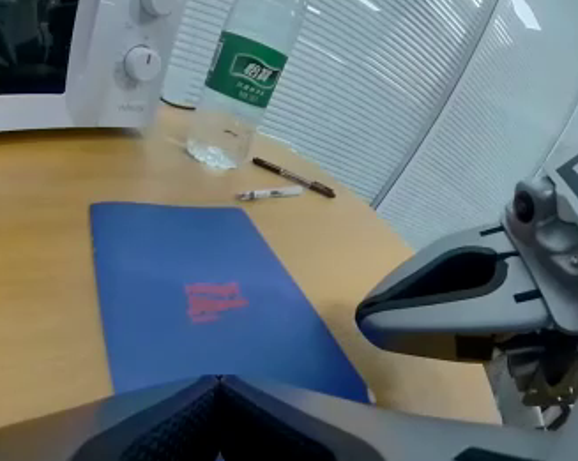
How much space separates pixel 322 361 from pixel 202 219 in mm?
153

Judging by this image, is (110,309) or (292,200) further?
(292,200)

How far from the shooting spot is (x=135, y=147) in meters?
0.29

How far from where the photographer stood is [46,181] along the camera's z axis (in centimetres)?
16.8

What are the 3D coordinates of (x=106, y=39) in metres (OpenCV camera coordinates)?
(-0.170, -0.203, 0.199)

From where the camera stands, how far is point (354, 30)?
0.75 metres

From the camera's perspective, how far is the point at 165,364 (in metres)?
0.12

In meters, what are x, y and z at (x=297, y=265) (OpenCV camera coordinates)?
(0.009, 0.033, 0.256)

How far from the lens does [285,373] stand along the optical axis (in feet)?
0.50

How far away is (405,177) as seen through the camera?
46.12 inches

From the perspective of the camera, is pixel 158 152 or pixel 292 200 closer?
pixel 158 152

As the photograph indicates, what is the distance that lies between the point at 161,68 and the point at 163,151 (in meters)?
0.11

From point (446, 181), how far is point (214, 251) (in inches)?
53.52

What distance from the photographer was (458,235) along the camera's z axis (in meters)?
0.18

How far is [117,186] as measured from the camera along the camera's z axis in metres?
0.21

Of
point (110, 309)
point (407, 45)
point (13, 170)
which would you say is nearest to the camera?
point (110, 309)

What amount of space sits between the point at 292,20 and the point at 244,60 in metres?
0.08

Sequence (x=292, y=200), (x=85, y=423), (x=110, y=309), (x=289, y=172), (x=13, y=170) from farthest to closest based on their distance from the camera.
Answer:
(x=289, y=172), (x=292, y=200), (x=13, y=170), (x=110, y=309), (x=85, y=423)

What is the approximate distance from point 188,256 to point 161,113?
1.292 feet

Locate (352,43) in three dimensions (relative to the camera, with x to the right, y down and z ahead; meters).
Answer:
(0.224, -0.575, 0.770)

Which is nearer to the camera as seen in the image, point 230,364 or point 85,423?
point 85,423

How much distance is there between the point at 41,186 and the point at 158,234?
115mm

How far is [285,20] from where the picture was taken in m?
0.27
